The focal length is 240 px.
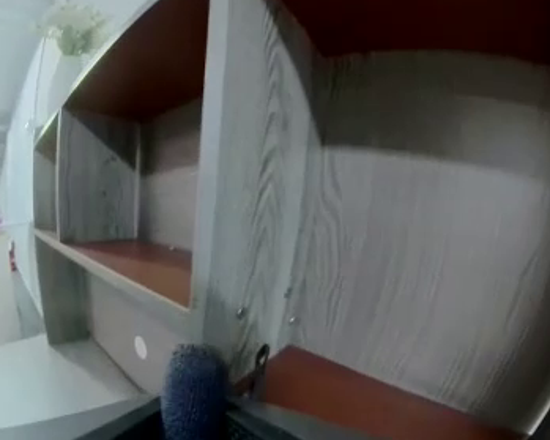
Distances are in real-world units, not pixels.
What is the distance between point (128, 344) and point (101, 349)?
6.81 inches

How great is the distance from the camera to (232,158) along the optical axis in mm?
113

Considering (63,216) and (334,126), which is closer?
(334,126)

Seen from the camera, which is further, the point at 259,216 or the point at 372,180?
the point at 372,180

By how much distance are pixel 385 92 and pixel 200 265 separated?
194 mm

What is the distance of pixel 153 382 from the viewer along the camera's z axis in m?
0.342

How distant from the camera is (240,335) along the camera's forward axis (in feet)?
0.453

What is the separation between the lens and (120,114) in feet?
1.003

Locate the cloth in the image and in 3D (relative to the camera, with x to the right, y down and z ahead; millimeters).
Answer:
(196, 406), at (-25, 69, 67)

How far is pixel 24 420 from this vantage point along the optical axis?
0.165 metres

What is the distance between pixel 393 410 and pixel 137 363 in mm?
458

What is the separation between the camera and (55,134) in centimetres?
31.9

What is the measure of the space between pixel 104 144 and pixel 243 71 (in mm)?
301

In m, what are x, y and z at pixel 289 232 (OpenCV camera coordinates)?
(0.010, 0.009, 0.179)

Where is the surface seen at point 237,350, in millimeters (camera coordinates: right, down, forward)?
(-21, 83, 137)

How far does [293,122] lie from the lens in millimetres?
167

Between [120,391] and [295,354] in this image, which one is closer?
[295,354]

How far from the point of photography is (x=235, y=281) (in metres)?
0.126
